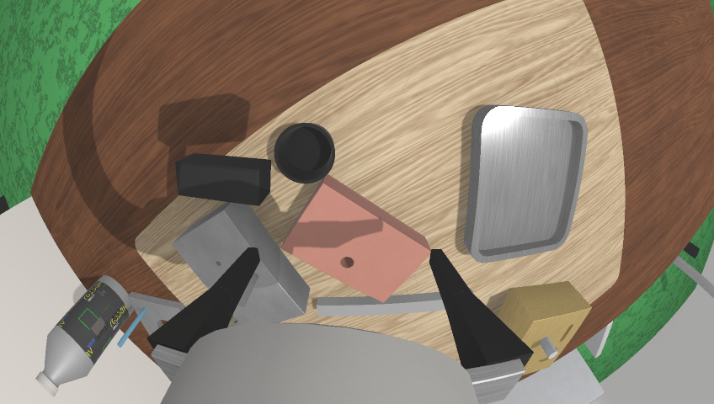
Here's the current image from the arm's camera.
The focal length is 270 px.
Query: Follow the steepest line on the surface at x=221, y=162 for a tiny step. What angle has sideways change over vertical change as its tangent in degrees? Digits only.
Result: 1
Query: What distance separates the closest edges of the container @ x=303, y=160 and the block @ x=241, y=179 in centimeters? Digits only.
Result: 1.0
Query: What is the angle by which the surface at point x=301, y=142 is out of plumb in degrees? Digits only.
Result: 90
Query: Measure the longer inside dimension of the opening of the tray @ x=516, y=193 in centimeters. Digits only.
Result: 12.0
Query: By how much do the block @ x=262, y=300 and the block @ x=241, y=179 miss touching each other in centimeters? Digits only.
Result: 0.4
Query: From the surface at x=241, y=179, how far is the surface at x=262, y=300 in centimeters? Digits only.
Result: 10.4
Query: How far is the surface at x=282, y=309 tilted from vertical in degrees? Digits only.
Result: 90
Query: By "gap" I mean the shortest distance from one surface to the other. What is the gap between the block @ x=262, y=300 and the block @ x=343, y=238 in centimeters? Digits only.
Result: 1.5
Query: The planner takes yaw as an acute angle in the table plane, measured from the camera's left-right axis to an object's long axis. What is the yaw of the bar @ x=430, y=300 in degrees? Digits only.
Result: 1
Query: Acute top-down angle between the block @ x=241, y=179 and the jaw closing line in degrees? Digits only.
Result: 8
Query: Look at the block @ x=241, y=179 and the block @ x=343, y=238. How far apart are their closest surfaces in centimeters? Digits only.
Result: 2.9
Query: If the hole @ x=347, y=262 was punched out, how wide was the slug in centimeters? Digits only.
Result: 1.1
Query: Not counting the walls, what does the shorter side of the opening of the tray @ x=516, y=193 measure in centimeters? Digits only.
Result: 10.3
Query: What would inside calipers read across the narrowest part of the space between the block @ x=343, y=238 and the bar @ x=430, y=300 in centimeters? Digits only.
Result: 1.4
